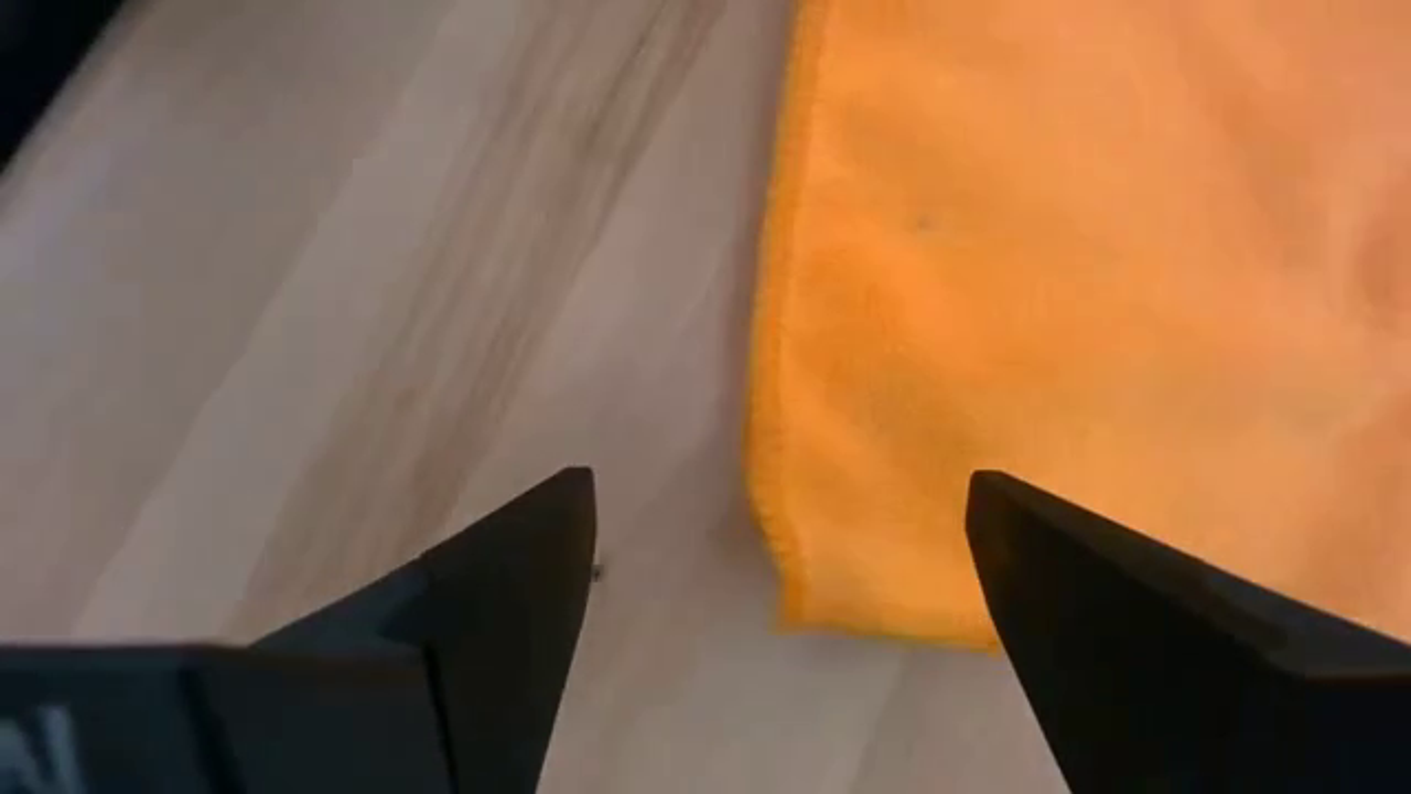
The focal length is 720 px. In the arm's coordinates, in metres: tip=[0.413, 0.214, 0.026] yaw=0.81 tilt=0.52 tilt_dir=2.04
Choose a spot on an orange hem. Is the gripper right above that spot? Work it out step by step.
Orange hem: pixel (770, 442)
Spot straight below the gripper: (729, 515)
Error right in the image ≈ 0.007 m
Error up in the image ≈ 0.014 m
Image right, in the arm's axes = (cos(yaw), sin(yaw)) = (cos(0.81), sin(0.81)) = (0.689, 0.724)
Image up, in the arm's axes = (-sin(yaw), cos(yaw)) = (-0.724, 0.689)
Move = error right × image right + error up × image up = 0.007 × (0.689, 0.724) + 0.014 × (-0.724, 0.689) = (-0.005, 0.015) m
Target = tip + move = (0.413, 0.214) + (-0.005, 0.015) = (0.408, 0.229) m
Distance to move = √((-0.005)² + 0.015²) = 0.016 m
Lined up (within 0.02 m)? 0.016 < 0.02, so yes
